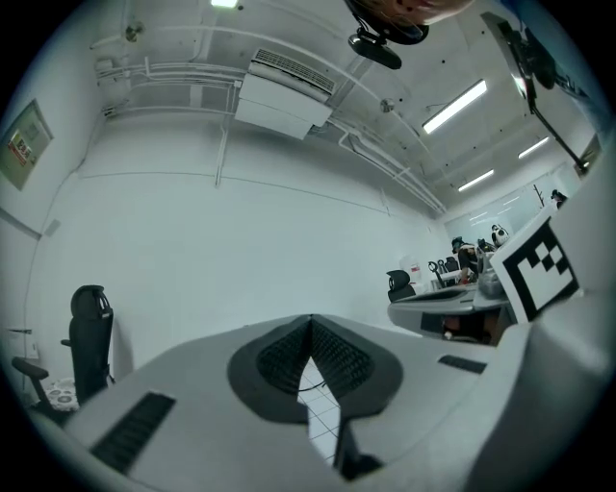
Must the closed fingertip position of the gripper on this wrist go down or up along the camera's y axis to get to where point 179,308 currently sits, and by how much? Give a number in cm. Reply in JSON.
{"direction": "down", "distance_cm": 35.4}

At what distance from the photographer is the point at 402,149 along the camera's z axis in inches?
103.80

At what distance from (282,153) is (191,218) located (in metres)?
1.239

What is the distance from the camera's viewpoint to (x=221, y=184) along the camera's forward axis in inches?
42.46

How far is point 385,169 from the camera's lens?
203.2 cm

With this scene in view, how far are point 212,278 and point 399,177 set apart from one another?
2980mm

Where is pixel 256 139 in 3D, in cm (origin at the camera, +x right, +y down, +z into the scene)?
(-60.7, -122.8, 141.9)

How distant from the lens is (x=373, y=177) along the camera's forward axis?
2.542 meters

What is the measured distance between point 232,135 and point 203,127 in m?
0.355

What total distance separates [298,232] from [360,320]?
1.098 m

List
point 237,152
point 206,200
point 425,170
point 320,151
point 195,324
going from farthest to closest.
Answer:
point 425,170 > point 320,151 > point 237,152 > point 206,200 > point 195,324

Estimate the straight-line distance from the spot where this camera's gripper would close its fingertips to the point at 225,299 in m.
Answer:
0.993

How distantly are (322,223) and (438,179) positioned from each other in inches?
179.94

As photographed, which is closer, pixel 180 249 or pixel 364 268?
pixel 180 249

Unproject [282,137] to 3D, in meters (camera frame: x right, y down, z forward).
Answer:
(-0.344, -1.410, 1.636)

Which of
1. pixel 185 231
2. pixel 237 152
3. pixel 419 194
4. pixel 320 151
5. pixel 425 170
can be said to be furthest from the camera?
pixel 425 170

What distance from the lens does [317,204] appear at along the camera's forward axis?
1539 millimetres

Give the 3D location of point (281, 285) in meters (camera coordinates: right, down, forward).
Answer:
(-0.210, 0.317, 1.089)

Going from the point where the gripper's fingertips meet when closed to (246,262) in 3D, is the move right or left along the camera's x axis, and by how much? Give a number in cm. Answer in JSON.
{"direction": "left", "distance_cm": 46.1}

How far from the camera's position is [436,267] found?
182.1 centimetres

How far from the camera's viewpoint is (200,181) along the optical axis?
39.05 inches

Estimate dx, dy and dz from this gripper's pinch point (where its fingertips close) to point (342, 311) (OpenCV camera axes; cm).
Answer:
(30.7, 58.0, 117.1)

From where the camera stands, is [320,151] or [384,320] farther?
[320,151]

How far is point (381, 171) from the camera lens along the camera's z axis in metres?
2.897

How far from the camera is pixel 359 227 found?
1790mm

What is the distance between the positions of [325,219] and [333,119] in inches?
46.66
